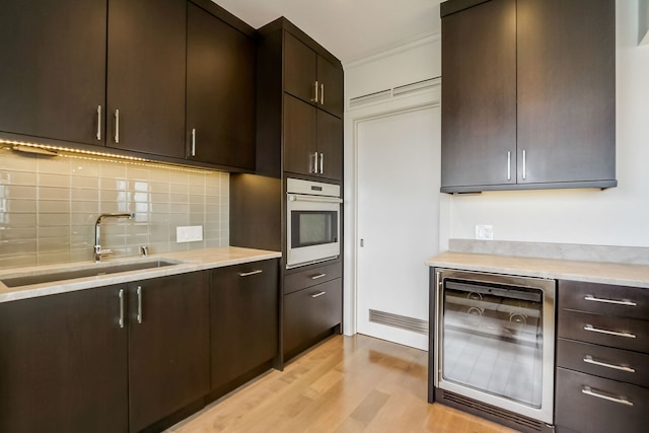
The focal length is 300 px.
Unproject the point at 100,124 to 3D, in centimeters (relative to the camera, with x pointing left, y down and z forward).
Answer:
(119, -49, 159)

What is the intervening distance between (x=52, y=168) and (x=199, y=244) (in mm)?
1041

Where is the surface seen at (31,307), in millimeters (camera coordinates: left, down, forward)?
(1192, 372, 1213)

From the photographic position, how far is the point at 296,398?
2.02 meters

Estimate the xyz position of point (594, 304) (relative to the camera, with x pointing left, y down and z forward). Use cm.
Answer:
(-136, 44, 150)

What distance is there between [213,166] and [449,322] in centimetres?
194

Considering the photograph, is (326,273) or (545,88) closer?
(545,88)

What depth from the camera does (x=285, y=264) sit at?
7.75ft

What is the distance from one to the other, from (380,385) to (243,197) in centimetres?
182

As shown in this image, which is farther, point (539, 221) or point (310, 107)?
point (310, 107)

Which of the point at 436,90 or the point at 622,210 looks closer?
the point at 622,210

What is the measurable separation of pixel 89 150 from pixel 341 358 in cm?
232

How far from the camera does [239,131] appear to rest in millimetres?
2348

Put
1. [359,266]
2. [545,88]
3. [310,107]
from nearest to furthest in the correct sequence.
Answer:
[545,88] → [310,107] → [359,266]

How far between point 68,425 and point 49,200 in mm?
1158

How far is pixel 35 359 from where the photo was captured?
1.22 m

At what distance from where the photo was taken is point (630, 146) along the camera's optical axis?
1.85 metres

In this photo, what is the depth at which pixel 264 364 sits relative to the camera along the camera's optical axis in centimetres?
233

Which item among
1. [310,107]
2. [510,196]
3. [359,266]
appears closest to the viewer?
[510,196]

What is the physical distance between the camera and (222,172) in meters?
2.62

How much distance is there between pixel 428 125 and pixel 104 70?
2.38 m

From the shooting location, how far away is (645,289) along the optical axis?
1396 mm

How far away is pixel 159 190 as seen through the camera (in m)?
2.19
